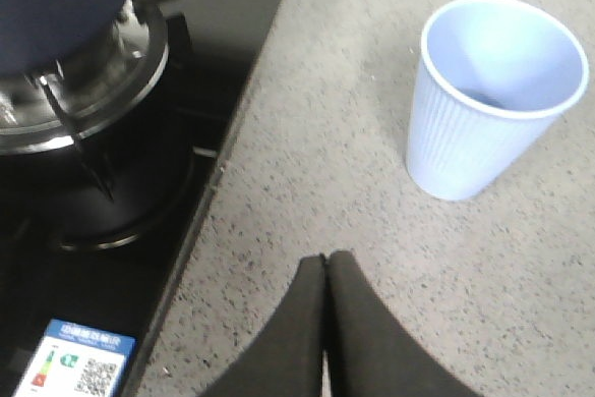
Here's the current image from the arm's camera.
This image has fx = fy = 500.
Input: How much approach distance remains between the fingertips and the pale blue ribbed cup at <502, 67>?
A. 330 millimeters
B. 194 millimeters
Output: B
Input: in the cam frame, jaws up or down toward the pale blue ribbed cup at <502, 67>
A. down
B. up
Output: B
Input: Would the gripper have to move left or right to meet the pale blue ribbed cup at <502, 67>?
A. left
B. right
Output: B
